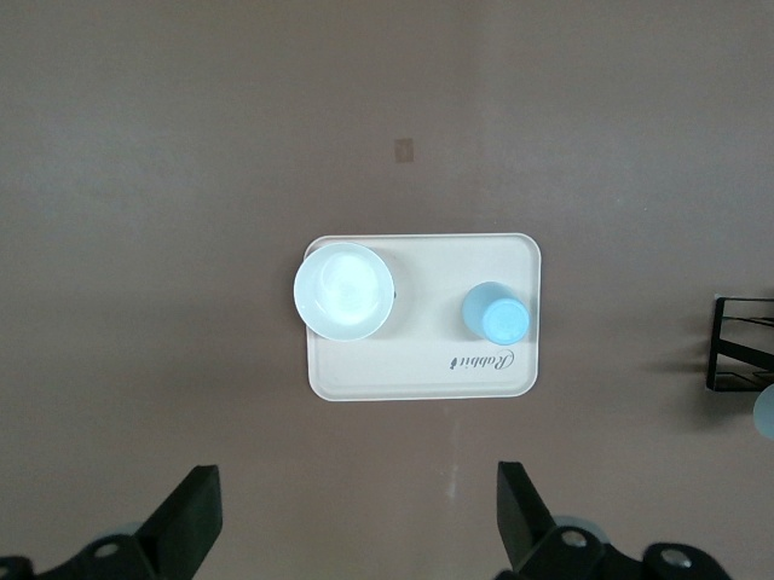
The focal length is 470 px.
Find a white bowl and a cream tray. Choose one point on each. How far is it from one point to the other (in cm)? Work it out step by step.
White bowl: at (344, 293), depth ≈ 59.5 cm
Cream tray: at (413, 367), depth ≈ 62.8 cm
Difference across the image ≈ 13.4 cm
Depth difference = 62.8 - 59.5 = 3.3 cm
Straight-line distance = sqrt(difference across the image^2 + depth difference^2) = sqrt(13.4^2 + 3.3^2) = 13.8 cm
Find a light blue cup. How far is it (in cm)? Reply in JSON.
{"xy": [496, 317], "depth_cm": 53.5}
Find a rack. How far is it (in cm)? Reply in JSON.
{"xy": [738, 343], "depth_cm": 63.5}
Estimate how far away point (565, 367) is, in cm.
63.5
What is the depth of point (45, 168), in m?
0.579
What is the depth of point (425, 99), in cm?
58.1
